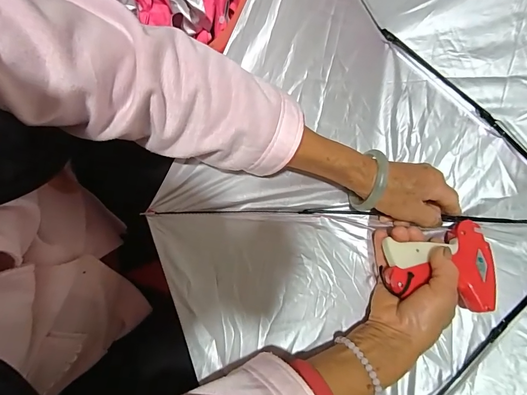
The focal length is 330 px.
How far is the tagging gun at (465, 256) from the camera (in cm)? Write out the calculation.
Endpoints: (378, 268), (495, 268)
Physical span ≈ 12.8 cm
Span in pixels = 495 - 378 = 117 px
Depth = focal length × physical span / span in pixels = 330 × 12.8 / 117 = 36.1 cm
